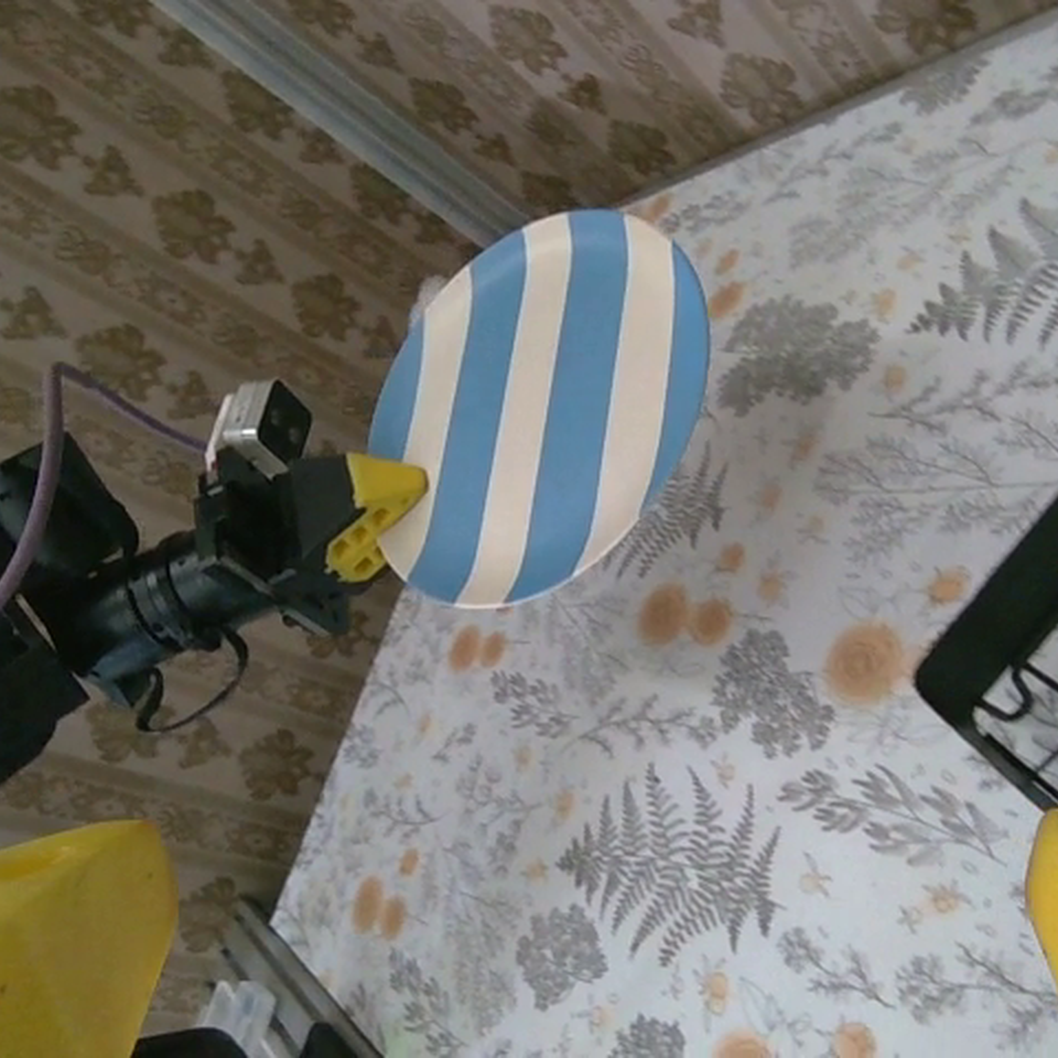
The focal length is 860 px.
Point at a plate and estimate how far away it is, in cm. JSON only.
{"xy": [547, 384], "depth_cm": 40.8}
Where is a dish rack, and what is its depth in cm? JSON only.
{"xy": [988, 651], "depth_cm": 32.3}
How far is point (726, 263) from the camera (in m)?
0.641
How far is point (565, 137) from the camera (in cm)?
80.0
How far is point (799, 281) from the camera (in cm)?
56.9
